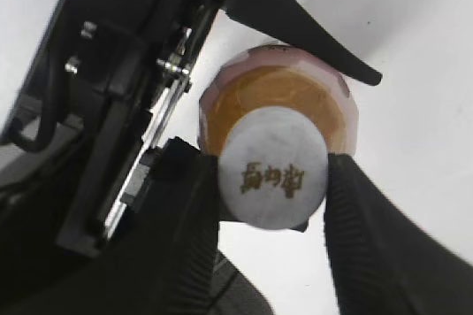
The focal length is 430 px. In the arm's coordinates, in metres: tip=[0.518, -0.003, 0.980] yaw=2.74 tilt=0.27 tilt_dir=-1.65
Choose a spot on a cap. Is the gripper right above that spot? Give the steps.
Cap: at (273, 179)
Going straight down, the gripper lands at: (273, 189)
Offset right in the picture ≈ 0.000 m
Offset up in the picture ≈ 0.007 m
Picture right, in the arm's axes = (cos(yaw), sin(yaw)) = (cos(2.74), sin(2.74)) = (-0.920, 0.391)
Picture up, in the arm's axes = (-sin(yaw), cos(yaw)) = (-0.391, -0.920)
Move = offset right * picture right + offset up * picture up = 0.000 * (-0.920, 0.391) + 0.007 * (-0.391, -0.920) = (-0.003, -0.006) m
Target = tip + move = (0.518, -0.003) + (-0.003, -0.006) = (0.515, -0.009) m
Length of the move = sqrt((-0.003)^2 + (-0.006)^2) = 0.007 m
Lined up (within 0.02 m)? 0.007 < 0.02, so yes
